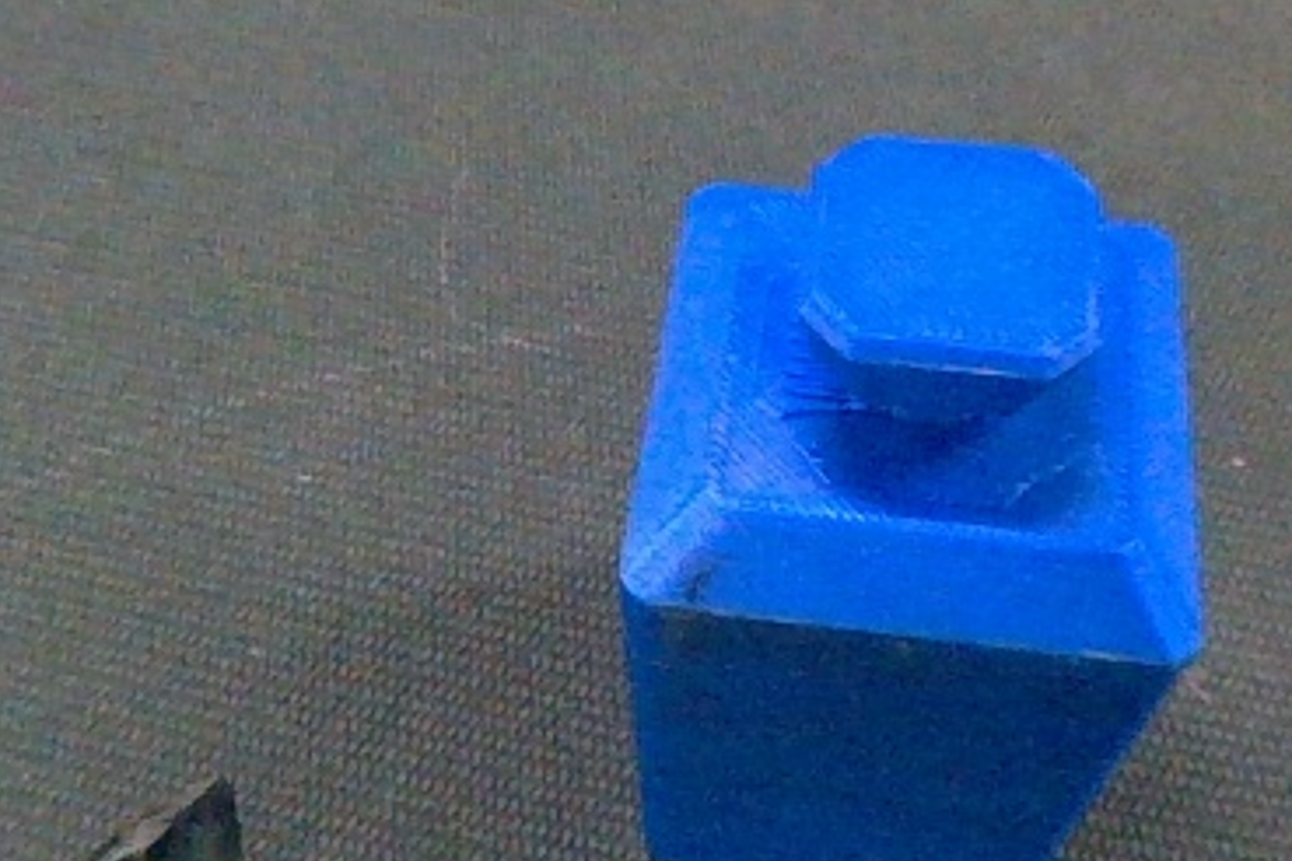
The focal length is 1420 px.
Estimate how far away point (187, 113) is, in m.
0.24
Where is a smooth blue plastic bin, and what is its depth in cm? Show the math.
Position in the image: (915, 600)
Edge pixels: (633, 499), (1195, 542)
Size in the image = sqrt((1195 - 633)^2 + (542 - 499)^2) = 564 px
True size: about 4.4 cm
Depth = focal length * true size / size in the image = 1420 * 4.4 / 564 = 11.1 cm
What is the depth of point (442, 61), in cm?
24.9
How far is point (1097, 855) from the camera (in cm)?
17.4
